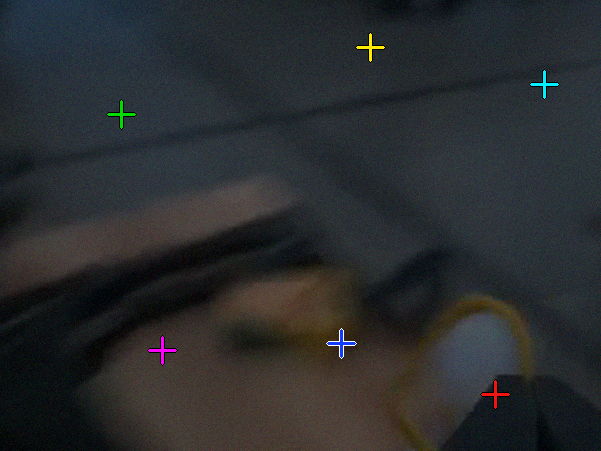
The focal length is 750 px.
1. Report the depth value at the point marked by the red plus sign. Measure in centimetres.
9.2 cm.
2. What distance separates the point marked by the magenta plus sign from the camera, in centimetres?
63.8 cm.
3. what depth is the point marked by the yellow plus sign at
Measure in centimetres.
387.7 cm.
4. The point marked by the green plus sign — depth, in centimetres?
305.4 cm.
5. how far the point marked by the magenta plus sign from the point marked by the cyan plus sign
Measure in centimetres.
329.5 cm.
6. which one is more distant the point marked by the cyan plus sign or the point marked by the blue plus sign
The point marked by the cyan plus sign.
